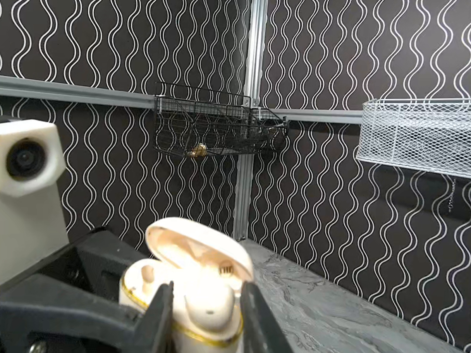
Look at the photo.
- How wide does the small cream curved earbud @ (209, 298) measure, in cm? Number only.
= 1.7
